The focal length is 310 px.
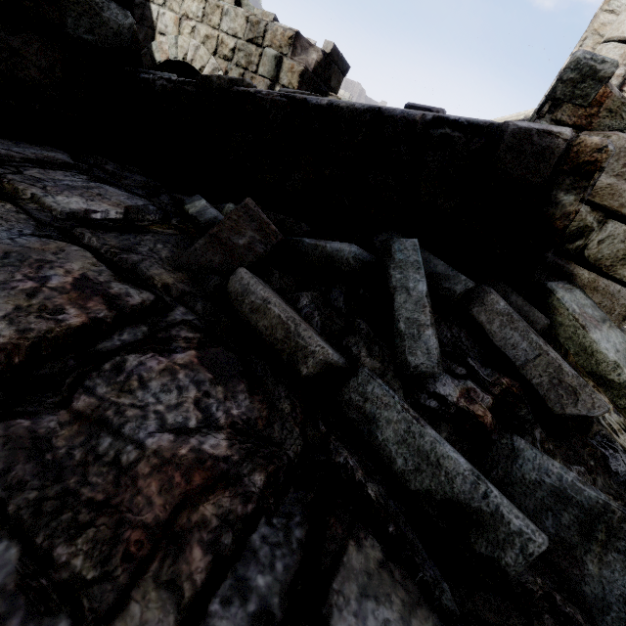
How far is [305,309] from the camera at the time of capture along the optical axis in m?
1.62

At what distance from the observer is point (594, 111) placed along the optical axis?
214 cm

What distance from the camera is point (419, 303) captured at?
55.8 inches

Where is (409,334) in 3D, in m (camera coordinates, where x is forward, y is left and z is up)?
(1.35, -0.42, -0.09)

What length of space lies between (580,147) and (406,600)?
182 centimetres

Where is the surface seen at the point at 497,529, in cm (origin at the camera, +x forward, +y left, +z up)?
(79, -47, -55)

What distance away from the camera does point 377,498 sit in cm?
100

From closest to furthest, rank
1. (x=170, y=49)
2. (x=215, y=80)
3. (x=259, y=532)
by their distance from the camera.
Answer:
(x=259, y=532), (x=215, y=80), (x=170, y=49)

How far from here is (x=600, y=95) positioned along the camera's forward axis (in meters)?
2.11

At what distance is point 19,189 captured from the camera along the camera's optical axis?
6.27ft

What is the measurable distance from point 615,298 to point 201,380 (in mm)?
2470

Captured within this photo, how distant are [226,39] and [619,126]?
8114mm

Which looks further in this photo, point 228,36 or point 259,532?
point 228,36

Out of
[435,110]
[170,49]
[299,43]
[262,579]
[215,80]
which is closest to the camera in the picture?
[262,579]

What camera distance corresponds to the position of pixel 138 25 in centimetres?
790

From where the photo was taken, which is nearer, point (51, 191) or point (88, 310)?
point (88, 310)

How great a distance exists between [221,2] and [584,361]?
953cm

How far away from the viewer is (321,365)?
120 centimetres

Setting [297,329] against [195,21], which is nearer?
[297,329]

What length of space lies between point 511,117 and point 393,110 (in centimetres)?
1501

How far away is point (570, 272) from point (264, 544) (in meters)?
2.32

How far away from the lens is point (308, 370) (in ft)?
3.87

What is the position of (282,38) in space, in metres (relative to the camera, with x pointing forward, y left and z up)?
(6.64, 0.65, 5.82)
